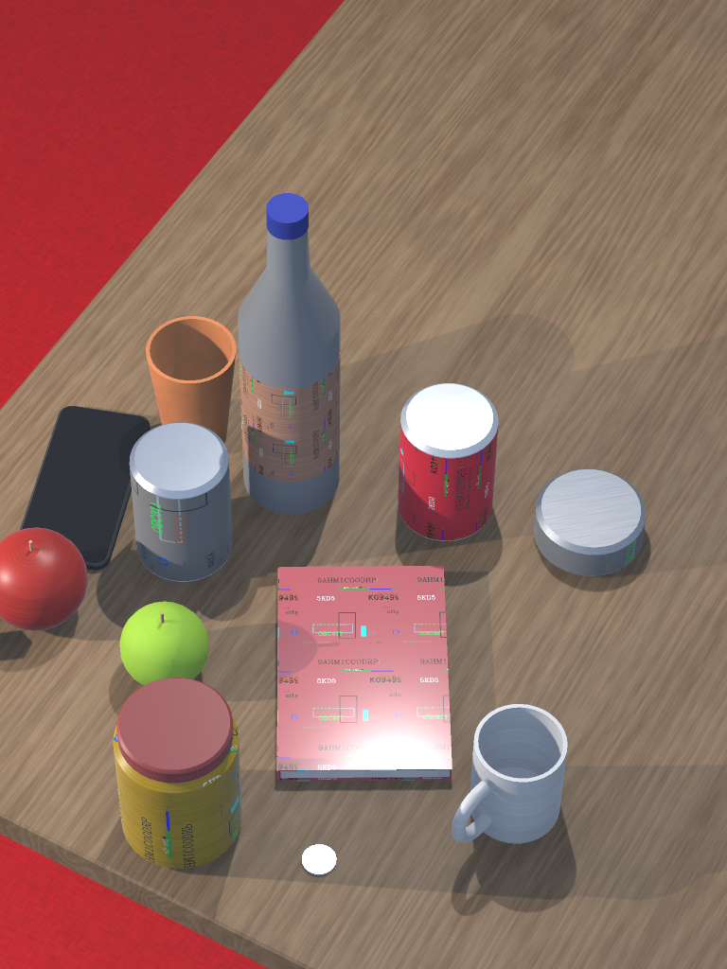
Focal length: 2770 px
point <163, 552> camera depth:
2.10 meters
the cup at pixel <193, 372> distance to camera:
2.20 meters
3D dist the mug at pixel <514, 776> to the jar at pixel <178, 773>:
0.28 meters
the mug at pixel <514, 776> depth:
2.01 meters
